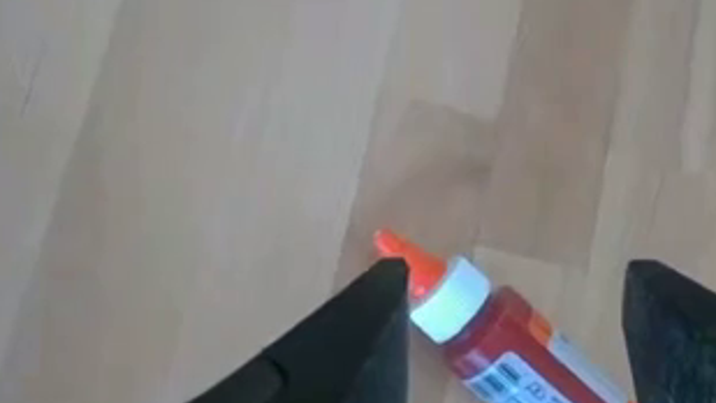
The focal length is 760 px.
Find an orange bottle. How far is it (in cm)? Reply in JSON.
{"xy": [517, 367], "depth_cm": 24.4}
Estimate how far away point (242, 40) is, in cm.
26.6
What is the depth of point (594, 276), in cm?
29.3
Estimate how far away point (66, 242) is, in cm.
23.7
